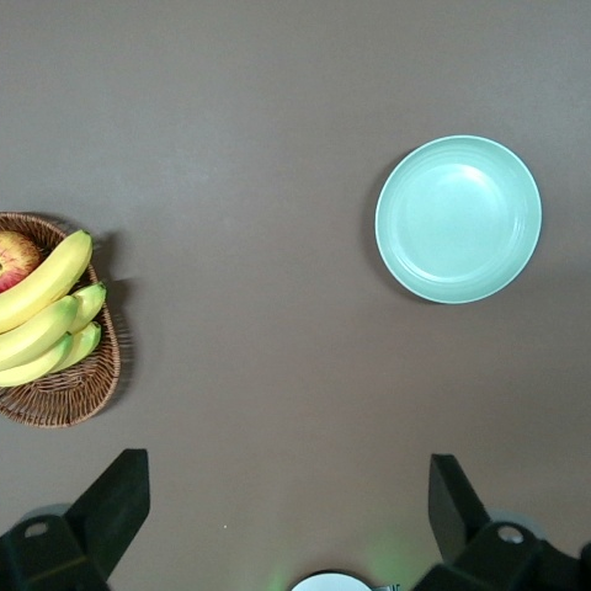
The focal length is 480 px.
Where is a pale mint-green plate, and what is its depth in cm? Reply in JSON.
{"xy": [458, 221], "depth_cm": 58.8}
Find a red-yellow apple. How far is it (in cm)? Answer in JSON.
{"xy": [0, 259], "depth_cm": 53.8}
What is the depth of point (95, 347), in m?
0.614
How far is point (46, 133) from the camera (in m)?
0.572
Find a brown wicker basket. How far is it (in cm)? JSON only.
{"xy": [59, 394], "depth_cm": 63.1}
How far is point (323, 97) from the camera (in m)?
0.563
